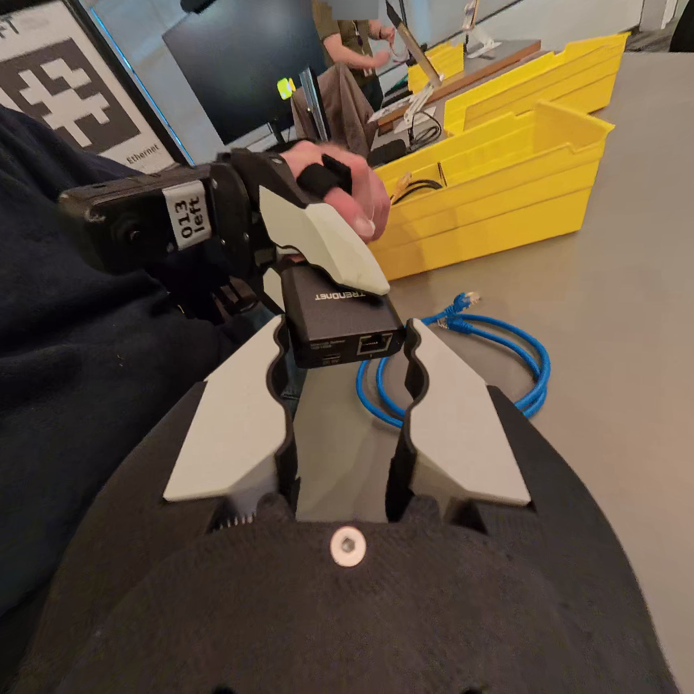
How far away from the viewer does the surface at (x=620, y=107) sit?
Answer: Its depth is about 55.2 cm.
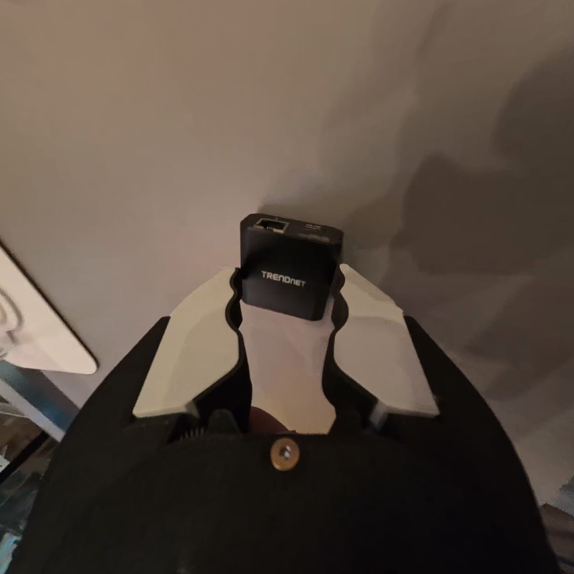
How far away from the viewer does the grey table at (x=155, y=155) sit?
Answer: Its depth is about 13.2 cm.
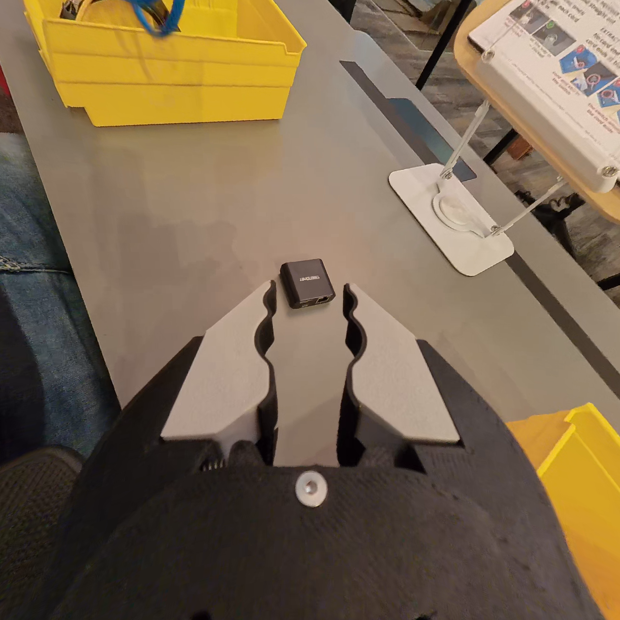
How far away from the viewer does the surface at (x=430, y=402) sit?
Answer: Its depth is about 7.1 cm.
